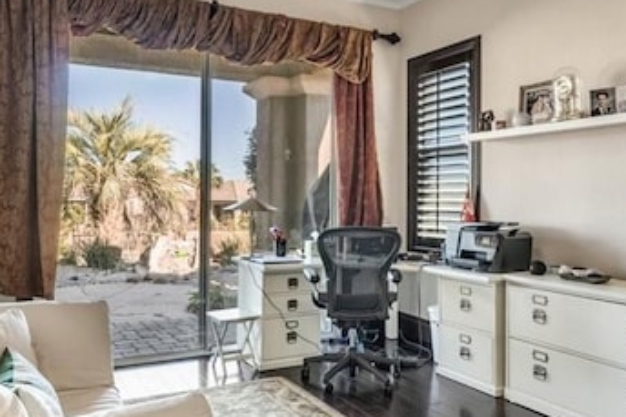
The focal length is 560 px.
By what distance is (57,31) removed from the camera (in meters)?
3.50

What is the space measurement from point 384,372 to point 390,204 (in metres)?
1.63

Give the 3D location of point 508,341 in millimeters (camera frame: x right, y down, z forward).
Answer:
(1160, 791, 3503)

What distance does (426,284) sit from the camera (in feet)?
15.5

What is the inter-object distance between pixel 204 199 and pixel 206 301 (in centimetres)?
78

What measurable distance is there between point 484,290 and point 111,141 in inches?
107

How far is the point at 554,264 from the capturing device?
147 inches

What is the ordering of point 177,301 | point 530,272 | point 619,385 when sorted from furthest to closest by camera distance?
1. point 177,301
2. point 530,272
3. point 619,385

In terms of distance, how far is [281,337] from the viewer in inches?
158

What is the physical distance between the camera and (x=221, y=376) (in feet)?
12.5

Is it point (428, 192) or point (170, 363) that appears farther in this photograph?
point (428, 192)

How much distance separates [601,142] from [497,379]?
5.05 ft

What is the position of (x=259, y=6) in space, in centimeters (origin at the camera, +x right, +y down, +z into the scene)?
(-43, -159, 436)

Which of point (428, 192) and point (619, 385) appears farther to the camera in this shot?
point (428, 192)

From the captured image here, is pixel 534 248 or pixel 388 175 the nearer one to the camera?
pixel 534 248

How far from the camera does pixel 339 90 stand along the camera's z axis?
4.73 m

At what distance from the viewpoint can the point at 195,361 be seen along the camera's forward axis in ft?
13.5

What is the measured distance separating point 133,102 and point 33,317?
217 cm

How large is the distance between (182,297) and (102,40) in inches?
77.9

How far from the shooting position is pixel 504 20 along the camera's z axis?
4.08 metres

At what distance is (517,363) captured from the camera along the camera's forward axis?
3.44 m

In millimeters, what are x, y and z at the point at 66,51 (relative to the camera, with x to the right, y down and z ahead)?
(-1608, -1019, 3536)

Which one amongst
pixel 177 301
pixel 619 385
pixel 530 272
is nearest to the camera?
pixel 619 385
